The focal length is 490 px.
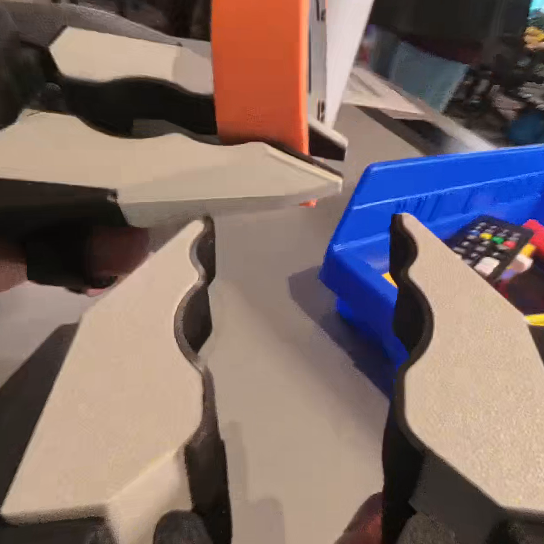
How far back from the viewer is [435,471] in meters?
0.067

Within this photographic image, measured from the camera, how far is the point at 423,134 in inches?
27.42

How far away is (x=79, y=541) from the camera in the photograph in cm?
6.1

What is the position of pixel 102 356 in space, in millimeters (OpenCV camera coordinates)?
(-29, 15, 87)

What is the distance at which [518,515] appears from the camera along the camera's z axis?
61 millimetres

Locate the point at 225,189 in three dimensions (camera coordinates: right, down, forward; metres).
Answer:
(-0.012, -0.023, 0.138)

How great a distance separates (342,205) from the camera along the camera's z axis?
1.474 feet

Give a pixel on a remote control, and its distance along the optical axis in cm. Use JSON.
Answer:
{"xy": [491, 240], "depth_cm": 35.3}

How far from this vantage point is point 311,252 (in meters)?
0.375

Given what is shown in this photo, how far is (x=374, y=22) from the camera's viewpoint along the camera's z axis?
119.8 centimetres

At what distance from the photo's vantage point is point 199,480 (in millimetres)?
75

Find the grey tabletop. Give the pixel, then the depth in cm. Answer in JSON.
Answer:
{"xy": [290, 406], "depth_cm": 25.5}
